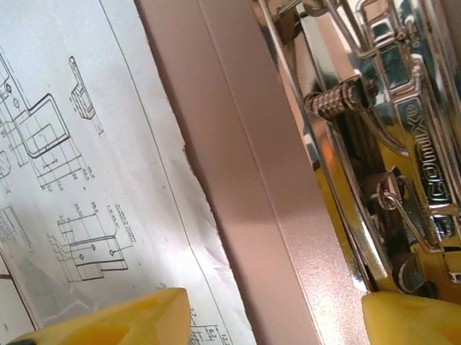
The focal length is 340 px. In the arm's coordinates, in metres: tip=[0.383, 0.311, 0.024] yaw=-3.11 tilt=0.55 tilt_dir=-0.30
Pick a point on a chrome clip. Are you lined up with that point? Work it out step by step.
Chrome clip: at (386, 141)
Going straight down, the gripper lands at: (304, 278)
Error right in the picture ≈ 0.022 m
Error up in the picture ≈ 0.044 m
Picture right, in the arm's axes = (cos(yaw), sin(yaw)) = (cos(-3.11), sin(-3.11)) = (-1.000, -0.032)
Picture up, in the arm's axes = (-sin(yaw), cos(yaw)) = (0.032, -1.000)
Move = error right * picture right + error up * picture up = 0.022 * (-1.000, -0.032) + 0.044 * (0.032, -1.000) = (-0.021, -0.045) m
Goal = tip + move = (0.383, 0.311) + (-0.021, -0.045) = (0.362, 0.266) m
Distance to move = sqrt((-0.021)^2 + (-0.045)^2) = 0.050 m
Lined up (within 0.02 m)? 0.050 >= 0.02, so no
